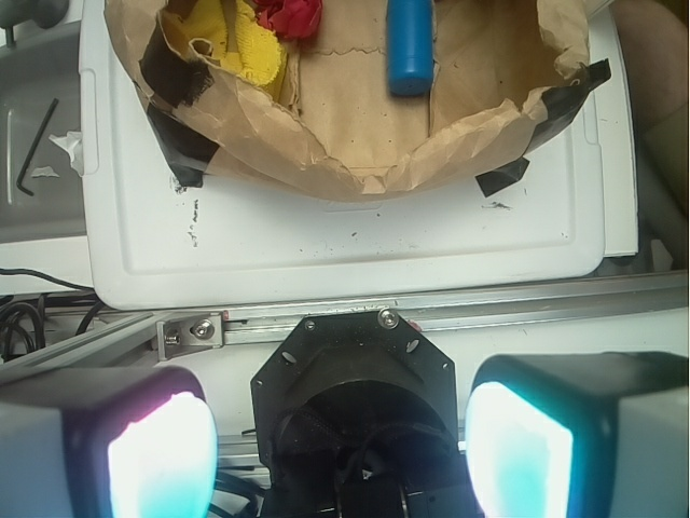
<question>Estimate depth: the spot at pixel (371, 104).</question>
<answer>around 25.0 cm</answer>
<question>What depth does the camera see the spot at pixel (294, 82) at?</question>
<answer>around 24.2 cm</answer>
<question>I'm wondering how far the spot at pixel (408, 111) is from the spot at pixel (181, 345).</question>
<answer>around 24.2 cm</answer>
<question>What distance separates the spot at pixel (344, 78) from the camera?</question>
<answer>around 24.9 cm</answer>
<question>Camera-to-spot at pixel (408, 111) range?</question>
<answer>around 25.0 cm</answer>
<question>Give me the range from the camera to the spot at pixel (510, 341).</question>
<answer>around 27.5 cm</answer>
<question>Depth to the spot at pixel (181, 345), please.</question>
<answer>around 27.1 cm</answer>
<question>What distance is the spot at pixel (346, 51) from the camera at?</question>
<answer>around 24.8 cm</answer>
